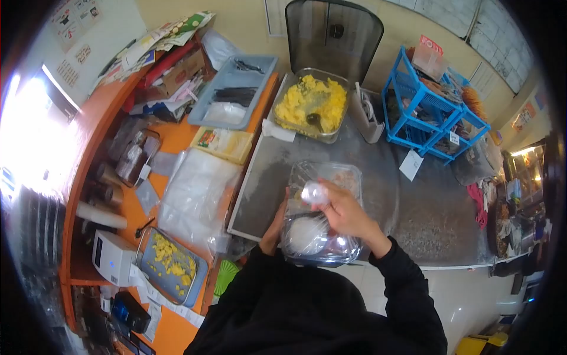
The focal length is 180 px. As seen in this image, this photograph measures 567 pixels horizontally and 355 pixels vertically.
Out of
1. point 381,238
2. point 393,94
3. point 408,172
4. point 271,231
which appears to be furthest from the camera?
point 393,94

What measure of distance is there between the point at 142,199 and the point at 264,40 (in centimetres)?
95.0

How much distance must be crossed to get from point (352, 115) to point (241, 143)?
46.7 cm

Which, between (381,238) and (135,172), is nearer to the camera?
(381,238)

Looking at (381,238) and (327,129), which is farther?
(327,129)

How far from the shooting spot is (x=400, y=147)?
2.132 feet

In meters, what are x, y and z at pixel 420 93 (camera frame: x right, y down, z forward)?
(0.433, -0.253, 0.393)

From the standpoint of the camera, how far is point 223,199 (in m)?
0.612

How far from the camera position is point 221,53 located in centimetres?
82.1

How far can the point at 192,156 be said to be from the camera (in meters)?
0.647

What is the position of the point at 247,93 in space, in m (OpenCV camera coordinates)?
(-0.142, -0.371, 0.751)

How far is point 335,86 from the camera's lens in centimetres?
74.6

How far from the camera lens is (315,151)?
67.1 cm

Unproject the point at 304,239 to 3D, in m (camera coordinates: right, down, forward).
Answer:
(0.052, 0.131, 0.359)

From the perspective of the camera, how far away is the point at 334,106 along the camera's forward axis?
666 millimetres

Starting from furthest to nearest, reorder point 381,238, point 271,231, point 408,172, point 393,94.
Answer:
point 393,94
point 408,172
point 271,231
point 381,238

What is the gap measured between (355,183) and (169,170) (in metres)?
0.692

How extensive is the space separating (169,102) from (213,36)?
45.6 centimetres

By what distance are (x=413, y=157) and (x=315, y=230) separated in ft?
1.990

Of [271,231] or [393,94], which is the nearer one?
[271,231]

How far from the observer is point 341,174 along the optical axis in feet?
1.342

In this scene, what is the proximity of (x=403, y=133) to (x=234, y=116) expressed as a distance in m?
0.727

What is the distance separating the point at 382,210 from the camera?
1.860 feet
